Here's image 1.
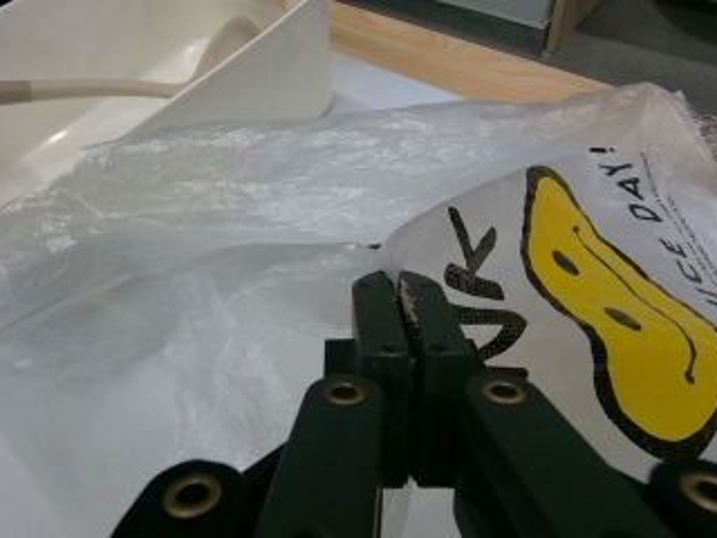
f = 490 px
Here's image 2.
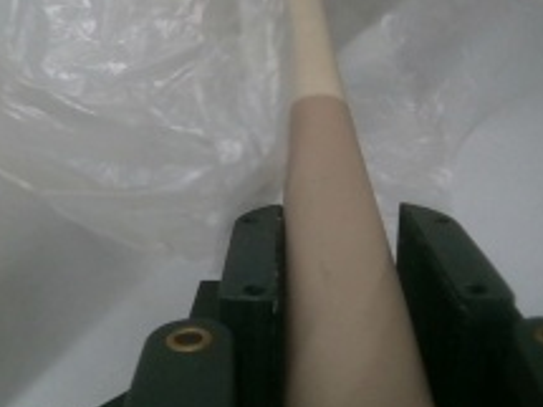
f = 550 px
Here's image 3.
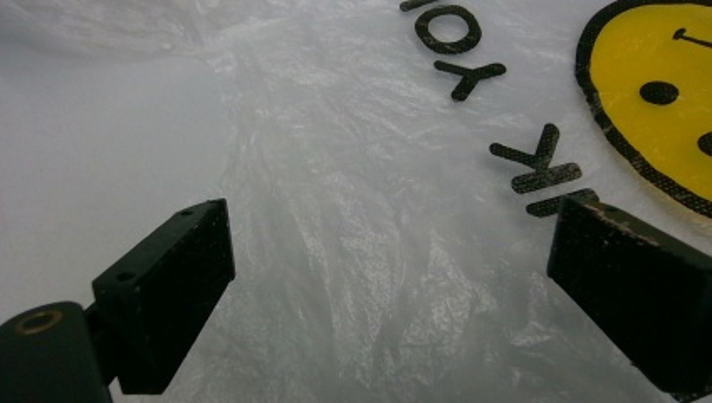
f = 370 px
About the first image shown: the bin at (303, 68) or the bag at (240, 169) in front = the bag
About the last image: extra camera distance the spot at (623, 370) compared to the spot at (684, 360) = 0.04 m
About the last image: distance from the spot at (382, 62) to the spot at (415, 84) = 0.02 m
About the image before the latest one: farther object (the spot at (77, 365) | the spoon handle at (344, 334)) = the spot at (77, 365)
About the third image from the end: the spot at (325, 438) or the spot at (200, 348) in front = the spot at (325, 438)
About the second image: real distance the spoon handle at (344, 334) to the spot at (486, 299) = 0.02 m
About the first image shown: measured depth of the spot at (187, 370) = 0.25 m
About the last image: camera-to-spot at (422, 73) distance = 0.16 m
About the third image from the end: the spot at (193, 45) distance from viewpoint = 0.44 m
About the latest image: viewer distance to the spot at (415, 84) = 0.16 m
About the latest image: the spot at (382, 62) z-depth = 0.16 m
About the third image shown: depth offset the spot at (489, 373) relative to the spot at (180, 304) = 0.04 m
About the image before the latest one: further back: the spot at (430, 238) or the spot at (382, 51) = the spot at (382, 51)
